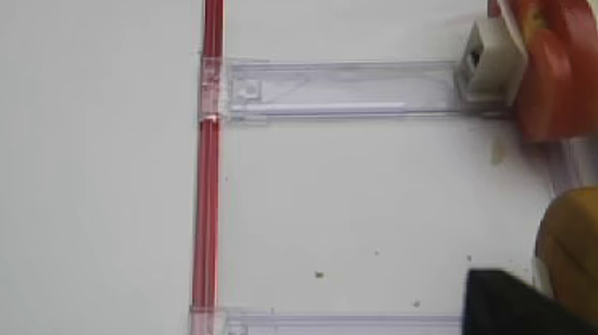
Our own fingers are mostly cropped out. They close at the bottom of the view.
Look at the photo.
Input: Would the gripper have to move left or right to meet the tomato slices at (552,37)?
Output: My answer: right.
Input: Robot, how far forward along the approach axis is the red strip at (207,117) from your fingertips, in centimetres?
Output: 27.5 centimetres in the pointing direction.
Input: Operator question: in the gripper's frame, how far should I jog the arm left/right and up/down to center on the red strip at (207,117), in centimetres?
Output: It's 0.3 centimetres to the left and 6.3 centimetres down.
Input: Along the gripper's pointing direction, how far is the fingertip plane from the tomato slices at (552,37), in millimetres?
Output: Roughly 227 millimetres.
